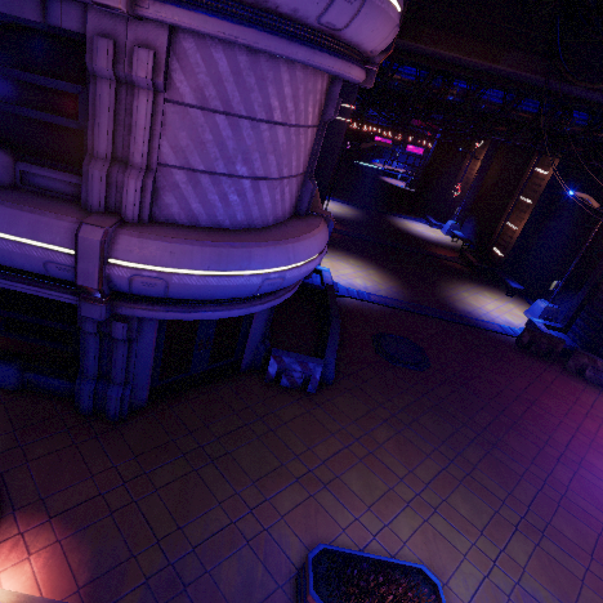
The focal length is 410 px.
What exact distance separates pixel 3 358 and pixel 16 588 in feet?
15.6

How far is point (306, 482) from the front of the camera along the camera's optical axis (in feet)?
29.7

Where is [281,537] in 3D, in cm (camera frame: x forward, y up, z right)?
(781, -441, -42)

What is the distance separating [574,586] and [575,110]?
16902 mm

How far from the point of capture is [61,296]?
7000 millimetres

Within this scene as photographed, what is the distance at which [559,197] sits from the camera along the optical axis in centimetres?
2385

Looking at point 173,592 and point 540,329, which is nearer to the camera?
point 173,592

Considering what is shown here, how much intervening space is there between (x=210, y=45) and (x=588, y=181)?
22.5 meters

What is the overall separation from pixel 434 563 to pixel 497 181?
28.0 metres

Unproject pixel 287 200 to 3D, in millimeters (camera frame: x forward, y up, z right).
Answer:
(8849, 2188, -332)

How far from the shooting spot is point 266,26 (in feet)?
18.9

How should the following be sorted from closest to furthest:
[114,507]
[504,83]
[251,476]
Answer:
[114,507] < [251,476] < [504,83]

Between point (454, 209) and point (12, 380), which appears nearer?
point (12, 380)

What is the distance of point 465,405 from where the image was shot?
13.4 meters

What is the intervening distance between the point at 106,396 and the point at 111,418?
532 mm

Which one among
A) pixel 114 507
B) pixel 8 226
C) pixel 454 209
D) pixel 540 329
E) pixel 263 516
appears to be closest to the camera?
pixel 8 226

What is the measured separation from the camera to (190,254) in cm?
673

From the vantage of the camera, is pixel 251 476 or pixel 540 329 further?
pixel 540 329

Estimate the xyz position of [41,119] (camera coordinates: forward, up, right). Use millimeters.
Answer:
(6428, 3057, -4362)

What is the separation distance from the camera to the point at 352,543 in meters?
8.19

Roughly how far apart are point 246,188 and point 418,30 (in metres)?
8.91

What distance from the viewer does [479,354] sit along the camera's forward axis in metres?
16.7

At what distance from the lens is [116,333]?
777 centimetres
